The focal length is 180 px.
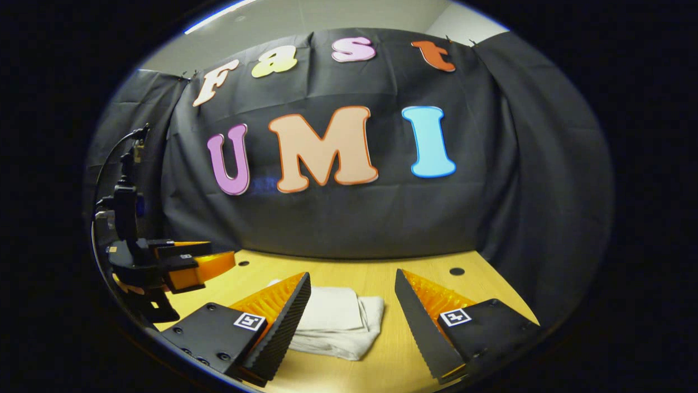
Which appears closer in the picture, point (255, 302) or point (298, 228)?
point (255, 302)

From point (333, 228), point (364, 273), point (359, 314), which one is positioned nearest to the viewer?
point (359, 314)

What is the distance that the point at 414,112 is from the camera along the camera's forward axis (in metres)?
0.577

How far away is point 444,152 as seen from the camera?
567mm

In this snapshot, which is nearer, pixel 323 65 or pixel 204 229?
pixel 323 65

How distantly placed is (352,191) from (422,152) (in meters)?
0.303

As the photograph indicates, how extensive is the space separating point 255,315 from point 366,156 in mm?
617

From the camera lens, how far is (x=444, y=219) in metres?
0.596

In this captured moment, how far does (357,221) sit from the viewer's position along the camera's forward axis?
2.165 ft

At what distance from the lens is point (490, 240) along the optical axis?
0.574m

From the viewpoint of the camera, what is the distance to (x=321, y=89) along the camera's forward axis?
1.960 ft

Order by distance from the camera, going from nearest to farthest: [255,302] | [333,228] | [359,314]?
[255,302]
[359,314]
[333,228]

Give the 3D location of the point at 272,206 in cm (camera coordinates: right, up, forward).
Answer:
(-31.8, -4.5, 68.8)

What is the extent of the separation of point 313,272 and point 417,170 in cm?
56.7

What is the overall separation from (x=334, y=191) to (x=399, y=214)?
0.258 m

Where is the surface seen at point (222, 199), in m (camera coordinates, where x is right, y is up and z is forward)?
(-0.606, -0.010, 0.704)

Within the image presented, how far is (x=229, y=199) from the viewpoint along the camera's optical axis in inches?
27.75

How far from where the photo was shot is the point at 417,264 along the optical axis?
0.573 metres

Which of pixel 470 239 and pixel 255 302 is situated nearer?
pixel 255 302

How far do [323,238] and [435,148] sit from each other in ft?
1.900

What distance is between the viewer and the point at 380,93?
59.2 centimetres

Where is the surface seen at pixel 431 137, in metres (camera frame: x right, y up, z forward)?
(0.300, 0.246, 0.574)

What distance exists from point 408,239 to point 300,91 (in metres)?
0.806
